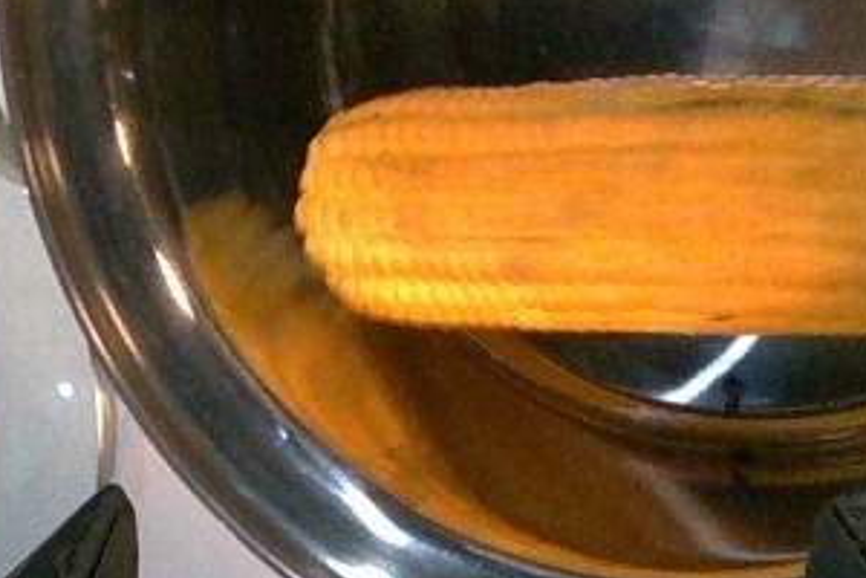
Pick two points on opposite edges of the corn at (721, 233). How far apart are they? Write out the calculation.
Real size ≈ 4.5 cm
Edge pixels: (720, 330), (723, 79)
Size in the image = √((723 - 720)² + (330 - 79)²) = 251 px
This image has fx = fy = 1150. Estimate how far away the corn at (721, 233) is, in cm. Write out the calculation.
Distance from the camera = focal length · real size / size in the image = 1150 · 4.5 / 251 = 20.6 cm
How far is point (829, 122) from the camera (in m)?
0.19
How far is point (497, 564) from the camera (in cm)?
19.9
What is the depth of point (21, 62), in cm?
23.8
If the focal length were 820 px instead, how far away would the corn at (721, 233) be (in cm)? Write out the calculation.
Distance from the camera = focal length · real size / size in the image = 820 · 4.5 / 251 = 14.7 cm
